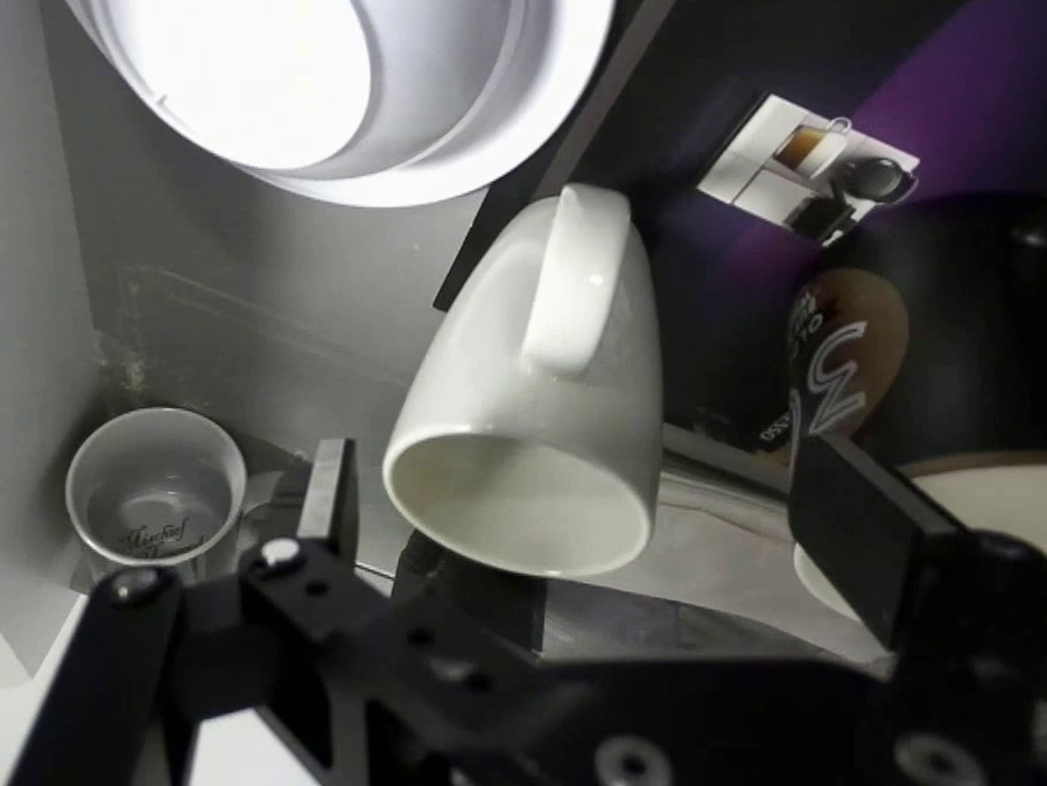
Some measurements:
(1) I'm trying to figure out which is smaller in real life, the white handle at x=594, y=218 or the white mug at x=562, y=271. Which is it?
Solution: the white handle
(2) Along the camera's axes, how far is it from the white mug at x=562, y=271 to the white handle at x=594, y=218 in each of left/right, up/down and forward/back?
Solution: 0.4 in right, 0.6 in up and 0.7 in forward
